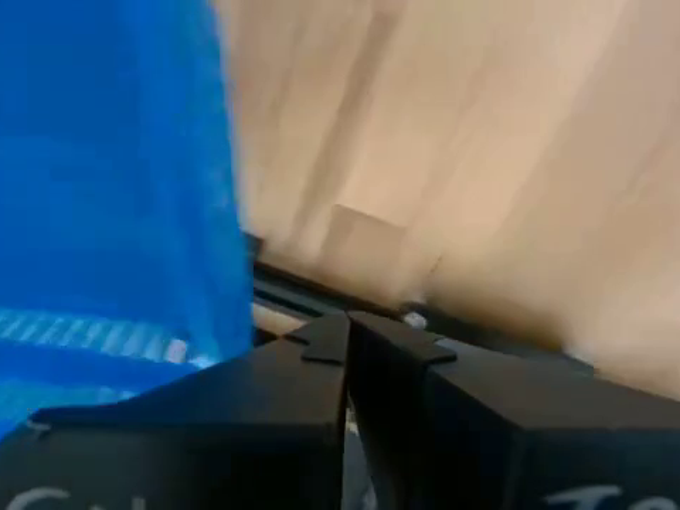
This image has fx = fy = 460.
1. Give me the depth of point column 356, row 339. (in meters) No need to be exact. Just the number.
0.09
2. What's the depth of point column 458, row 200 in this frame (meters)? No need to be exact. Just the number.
0.27
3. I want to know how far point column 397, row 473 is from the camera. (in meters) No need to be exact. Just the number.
0.07
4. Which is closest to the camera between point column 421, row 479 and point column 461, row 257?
point column 421, row 479
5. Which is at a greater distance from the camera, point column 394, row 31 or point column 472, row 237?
point column 472, row 237
